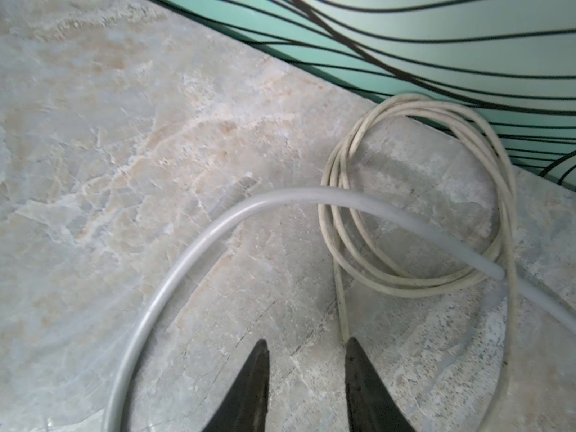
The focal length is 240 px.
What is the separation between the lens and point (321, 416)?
0.403ft

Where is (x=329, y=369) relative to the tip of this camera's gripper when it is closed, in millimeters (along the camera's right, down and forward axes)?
(16, 25, 31)

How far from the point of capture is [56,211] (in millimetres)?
132

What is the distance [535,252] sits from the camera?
14.5 cm

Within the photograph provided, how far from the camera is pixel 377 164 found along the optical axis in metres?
0.15

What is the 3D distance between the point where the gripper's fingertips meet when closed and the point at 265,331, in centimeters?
3.7

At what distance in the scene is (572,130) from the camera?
130 mm

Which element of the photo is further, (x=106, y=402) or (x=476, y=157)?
(x=476, y=157)

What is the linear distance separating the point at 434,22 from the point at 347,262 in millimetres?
124

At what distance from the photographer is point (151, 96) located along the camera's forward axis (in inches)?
5.74

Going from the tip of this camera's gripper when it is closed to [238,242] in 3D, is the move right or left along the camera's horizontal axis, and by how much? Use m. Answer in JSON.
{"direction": "left", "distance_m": 0.032}

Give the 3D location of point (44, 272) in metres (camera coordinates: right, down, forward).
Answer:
(-0.119, 0.026, 0.127)

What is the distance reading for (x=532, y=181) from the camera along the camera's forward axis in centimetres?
15.2

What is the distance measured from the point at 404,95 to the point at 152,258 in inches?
6.66

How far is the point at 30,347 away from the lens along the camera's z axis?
4.79 inches

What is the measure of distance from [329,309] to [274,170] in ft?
0.26

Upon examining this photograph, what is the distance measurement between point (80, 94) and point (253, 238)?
124 millimetres

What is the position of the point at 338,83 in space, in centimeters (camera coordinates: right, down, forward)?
(3.5, -8.4, 16.2)

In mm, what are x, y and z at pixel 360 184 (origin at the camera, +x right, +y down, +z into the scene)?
(44, -18, 144)

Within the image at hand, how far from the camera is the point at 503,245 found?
13.5cm

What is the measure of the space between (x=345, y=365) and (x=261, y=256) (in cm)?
6.6

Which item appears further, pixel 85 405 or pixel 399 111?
pixel 399 111

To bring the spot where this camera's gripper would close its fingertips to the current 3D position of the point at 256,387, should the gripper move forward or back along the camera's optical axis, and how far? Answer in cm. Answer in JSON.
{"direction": "back", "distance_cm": 1.8}

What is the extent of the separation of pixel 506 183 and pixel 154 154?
0.695ft
